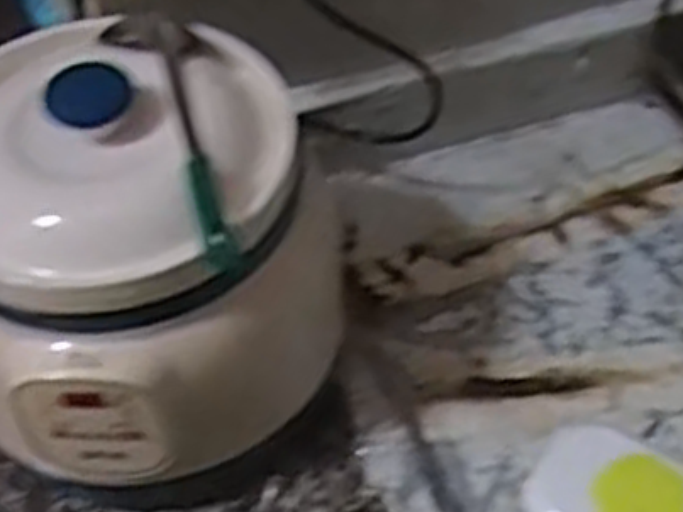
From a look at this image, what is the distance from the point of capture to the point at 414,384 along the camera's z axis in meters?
0.82

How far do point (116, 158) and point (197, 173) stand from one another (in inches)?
2.02

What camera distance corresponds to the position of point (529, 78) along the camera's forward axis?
0.92 metres

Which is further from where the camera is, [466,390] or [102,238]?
[466,390]

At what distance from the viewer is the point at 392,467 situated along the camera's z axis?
2.508ft

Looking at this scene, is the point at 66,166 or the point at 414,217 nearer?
the point at 66,166

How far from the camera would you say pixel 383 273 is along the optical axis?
2.870 feet

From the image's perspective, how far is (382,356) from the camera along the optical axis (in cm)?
82.9

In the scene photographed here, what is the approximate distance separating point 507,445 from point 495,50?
287 millimetres

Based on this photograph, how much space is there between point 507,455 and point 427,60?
0.923ft

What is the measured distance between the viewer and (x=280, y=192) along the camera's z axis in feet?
2.15

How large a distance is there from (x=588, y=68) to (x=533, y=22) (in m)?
0.07

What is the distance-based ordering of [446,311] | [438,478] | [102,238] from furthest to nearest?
[446,311], [438,478], [102,238]

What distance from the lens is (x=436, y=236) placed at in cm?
89.6

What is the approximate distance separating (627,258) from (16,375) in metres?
0.44

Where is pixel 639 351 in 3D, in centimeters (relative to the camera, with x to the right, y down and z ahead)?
(19.7, 6.3, 82.9)

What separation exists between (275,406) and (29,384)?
14.8cm

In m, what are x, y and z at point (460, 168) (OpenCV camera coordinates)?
(0.090, -0.066, 0.945)

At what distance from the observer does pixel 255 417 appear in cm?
72.3

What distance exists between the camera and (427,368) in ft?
2.71

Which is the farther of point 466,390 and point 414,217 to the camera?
point 414,217

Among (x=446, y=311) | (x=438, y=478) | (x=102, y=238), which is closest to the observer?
(x=102, y=238)

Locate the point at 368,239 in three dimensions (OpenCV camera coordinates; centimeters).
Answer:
(1.9, -1.2, 88.9)
